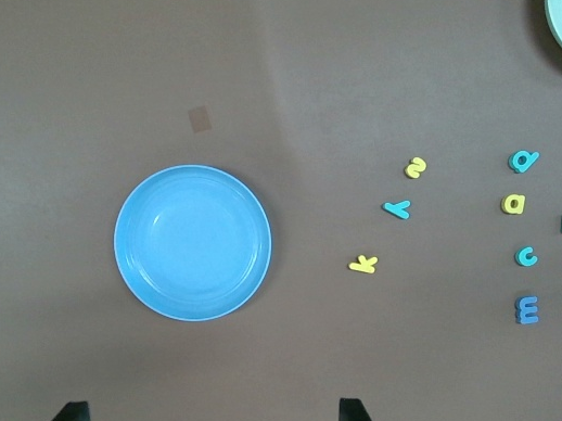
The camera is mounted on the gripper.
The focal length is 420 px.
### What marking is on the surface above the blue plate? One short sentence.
There is a small brownish square patch on the surface.

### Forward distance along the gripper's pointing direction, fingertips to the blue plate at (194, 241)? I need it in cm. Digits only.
38.9

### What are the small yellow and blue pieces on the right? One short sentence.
They are toy alphabet letters.

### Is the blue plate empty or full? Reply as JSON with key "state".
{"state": "empty"}

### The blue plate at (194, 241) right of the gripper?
No.

